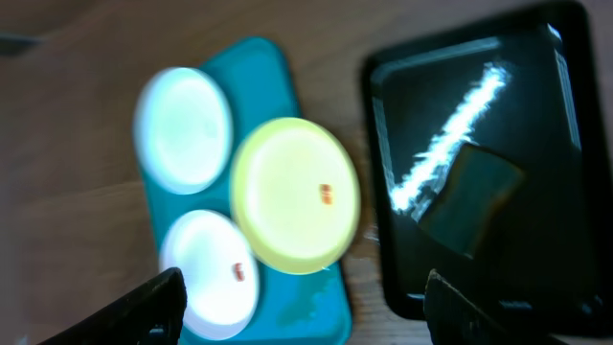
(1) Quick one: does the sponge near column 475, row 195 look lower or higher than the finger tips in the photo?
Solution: In the photo, the sponge near column 475, row 195 appears higher than the finger tips.
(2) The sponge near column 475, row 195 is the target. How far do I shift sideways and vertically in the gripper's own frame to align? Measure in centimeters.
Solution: To line the gripper up with the sponge near column 475, row 195 in its own frame, it should move 16.8 centimeters to the right and 7.7 centimeters down.
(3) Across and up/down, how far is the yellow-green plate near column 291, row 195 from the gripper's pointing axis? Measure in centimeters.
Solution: To line the gripper up with the yellow-green plate near column 291, row 195 in its own frame, it should move 1.7 centimeters to the left and 12.1 centimeters down.
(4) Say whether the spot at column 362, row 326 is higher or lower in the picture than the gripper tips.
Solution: In the picture, the spot at column 362, row 326 appears lower than the gripper tips.
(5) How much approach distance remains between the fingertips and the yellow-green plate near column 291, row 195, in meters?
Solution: 0.274 meters more.
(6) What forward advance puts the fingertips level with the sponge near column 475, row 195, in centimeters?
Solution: The sponge near column 475, row 195 is 19.6 centimeters ahead.
